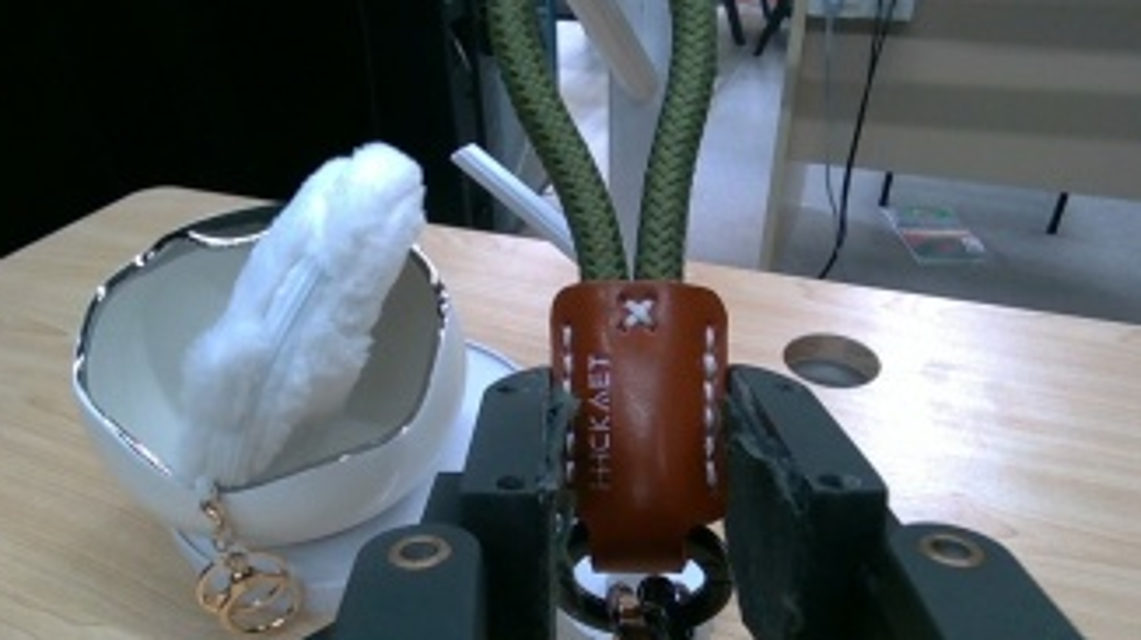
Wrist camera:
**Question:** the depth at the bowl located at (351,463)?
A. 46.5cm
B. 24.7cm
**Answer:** B

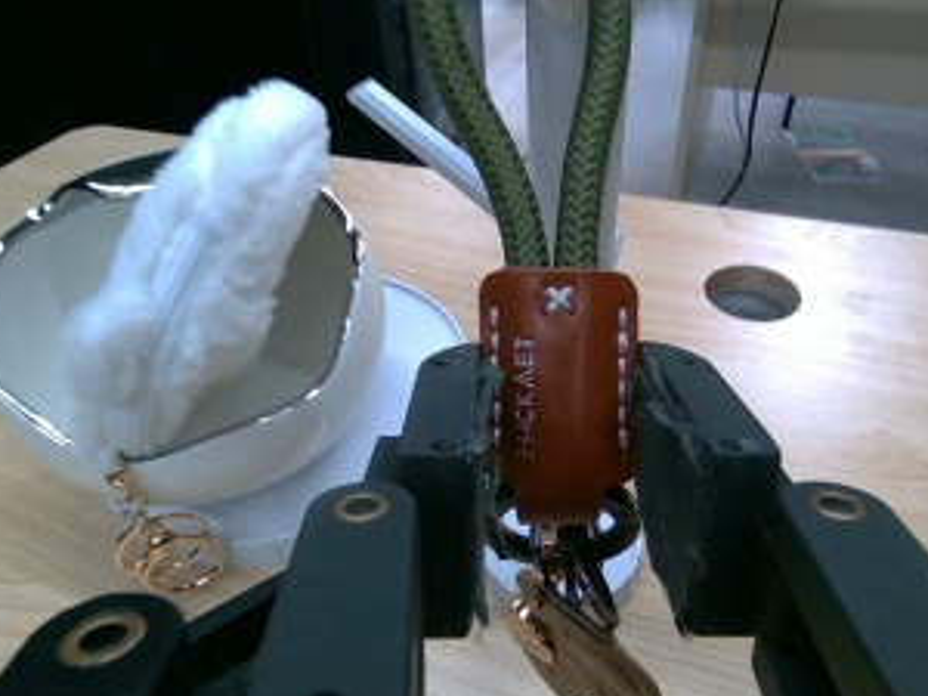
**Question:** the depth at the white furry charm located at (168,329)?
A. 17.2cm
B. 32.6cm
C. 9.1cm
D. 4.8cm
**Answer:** A

